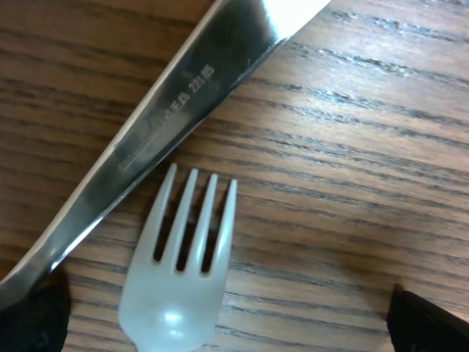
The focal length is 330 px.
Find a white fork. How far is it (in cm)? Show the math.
Pixel: (171, 299)
Edges: (133, 259), (225, 282)
Span in pixels = √((225 - 133)² + (282 - 259)²) = 95 px
Real span ≈ 2.5 cm
Distance from the camera = focal length × real span / span in pixels = 330 × 2.5 / 95 = 8.7 cm
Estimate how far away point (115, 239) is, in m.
0.091
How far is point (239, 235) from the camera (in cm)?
9.0
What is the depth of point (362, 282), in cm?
9.4
